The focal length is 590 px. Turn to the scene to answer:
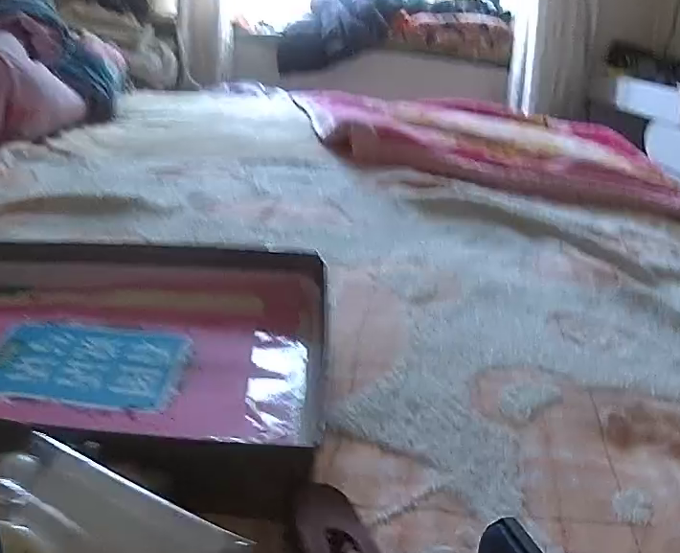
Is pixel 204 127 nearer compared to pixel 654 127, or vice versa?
pixel 204 127

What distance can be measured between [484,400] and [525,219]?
0.380 m

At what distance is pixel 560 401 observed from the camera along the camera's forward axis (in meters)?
0.331

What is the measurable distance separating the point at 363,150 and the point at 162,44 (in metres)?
1.828

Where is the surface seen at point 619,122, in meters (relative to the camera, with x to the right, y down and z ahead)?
(1.353, -0.765, 2.538)

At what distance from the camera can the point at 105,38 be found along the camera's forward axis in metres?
2.088

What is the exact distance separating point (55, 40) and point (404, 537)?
4.062 feet

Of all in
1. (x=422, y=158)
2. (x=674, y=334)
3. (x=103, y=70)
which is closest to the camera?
(x=674, y=334)

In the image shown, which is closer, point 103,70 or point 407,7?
point 103,70

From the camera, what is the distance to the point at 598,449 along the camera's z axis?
0.291 metres

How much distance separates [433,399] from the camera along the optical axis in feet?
1.068

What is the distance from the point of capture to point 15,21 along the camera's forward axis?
1025 millimetres

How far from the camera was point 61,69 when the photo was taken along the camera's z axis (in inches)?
43.93

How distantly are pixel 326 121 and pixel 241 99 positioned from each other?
53.0 centimetres

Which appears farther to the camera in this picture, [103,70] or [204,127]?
[103,70]

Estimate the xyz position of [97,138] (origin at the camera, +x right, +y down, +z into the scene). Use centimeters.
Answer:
(-44.8, -27.4, 103.1)

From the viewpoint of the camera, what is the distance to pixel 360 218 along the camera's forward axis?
0.628 meters

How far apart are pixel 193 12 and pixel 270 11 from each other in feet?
1.917

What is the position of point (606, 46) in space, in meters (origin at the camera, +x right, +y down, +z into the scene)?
(1.416, -1.218, 2.681)

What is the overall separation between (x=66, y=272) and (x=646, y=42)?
317.6 centimetres

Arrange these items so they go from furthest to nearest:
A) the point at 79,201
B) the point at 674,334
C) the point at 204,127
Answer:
the point at 204,127, the point at 79,201, the point at 674,334

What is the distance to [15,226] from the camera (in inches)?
21.84

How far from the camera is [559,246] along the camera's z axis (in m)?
0.602
